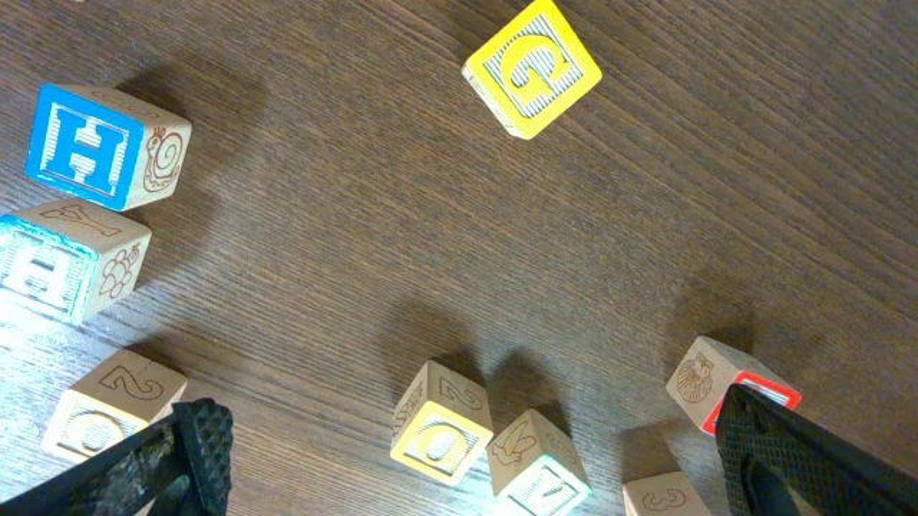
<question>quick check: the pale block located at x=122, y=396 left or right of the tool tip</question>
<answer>Left, as far as I can tell.</answer>
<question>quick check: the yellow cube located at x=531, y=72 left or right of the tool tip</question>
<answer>Right, as far as I can tell.</answer>
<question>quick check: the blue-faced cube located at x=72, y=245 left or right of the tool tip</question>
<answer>Left, as far as I can tell.</answer>
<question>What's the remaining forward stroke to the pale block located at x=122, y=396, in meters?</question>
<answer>Still 0.061m.</answer>
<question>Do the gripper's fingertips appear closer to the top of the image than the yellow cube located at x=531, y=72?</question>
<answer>Nope.</answer>
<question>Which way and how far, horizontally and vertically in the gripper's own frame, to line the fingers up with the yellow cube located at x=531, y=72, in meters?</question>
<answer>You'd move 0.022m to the right and 0.061m up.</answer>
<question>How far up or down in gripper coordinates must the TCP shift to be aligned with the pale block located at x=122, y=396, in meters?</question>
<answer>Move 0.050m down.</answer>
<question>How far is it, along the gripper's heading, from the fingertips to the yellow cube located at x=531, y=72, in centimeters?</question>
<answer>Approx. 7.9cm.</answer>
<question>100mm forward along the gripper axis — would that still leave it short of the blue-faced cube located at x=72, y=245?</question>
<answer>Nope</answer>
